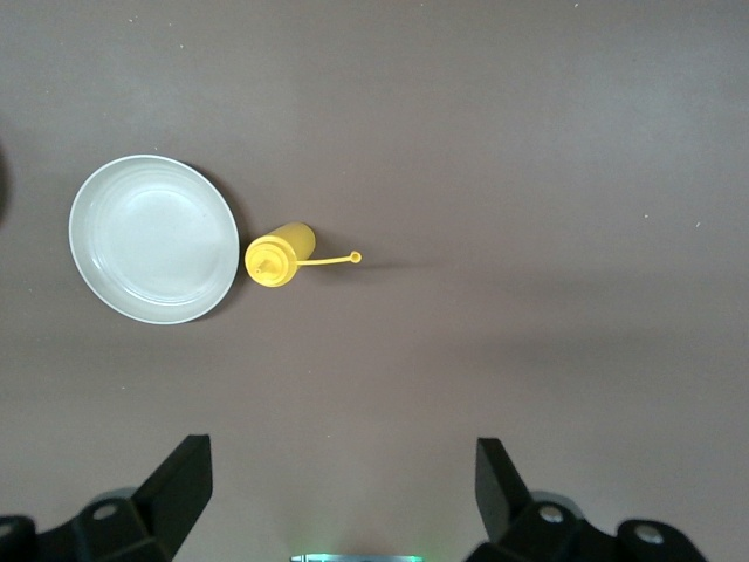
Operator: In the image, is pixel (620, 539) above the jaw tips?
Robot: No.
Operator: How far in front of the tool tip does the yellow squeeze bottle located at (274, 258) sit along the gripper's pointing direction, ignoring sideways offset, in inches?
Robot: The yellow squeeze bottle located at (274, 258) is 9.6 in ahead.
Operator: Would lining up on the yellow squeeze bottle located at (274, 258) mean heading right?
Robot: no
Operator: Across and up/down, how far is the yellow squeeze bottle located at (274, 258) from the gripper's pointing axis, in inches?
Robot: To center the yellow squeeze bottle located at (274, 258) on the tool axis, the gripper moves 3.0 in left and 2.1 in up.
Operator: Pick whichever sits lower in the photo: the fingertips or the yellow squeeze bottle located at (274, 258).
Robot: The fingertips are lower in the photo.
